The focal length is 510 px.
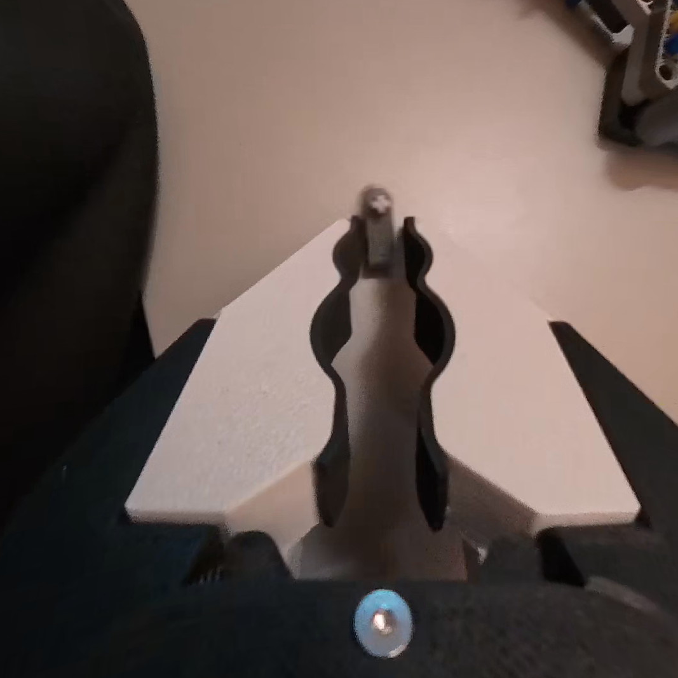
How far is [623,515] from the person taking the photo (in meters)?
0.06

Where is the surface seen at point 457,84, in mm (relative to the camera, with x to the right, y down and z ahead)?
(40, -85, 156)

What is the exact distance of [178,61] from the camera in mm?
160

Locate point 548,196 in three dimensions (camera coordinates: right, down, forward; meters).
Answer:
(0.068, -0.046, 0.152)

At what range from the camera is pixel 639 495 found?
0.07 meters

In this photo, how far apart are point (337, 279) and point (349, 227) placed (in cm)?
2.2

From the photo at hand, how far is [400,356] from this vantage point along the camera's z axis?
0.15 m

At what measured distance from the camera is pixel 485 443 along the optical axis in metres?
0.07

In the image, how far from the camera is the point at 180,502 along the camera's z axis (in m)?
0.07

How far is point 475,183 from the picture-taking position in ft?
0.50

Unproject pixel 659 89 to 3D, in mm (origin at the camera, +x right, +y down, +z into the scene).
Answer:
(93, -72, 130)

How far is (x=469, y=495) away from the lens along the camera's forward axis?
0.07m

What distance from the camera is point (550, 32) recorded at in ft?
0.52
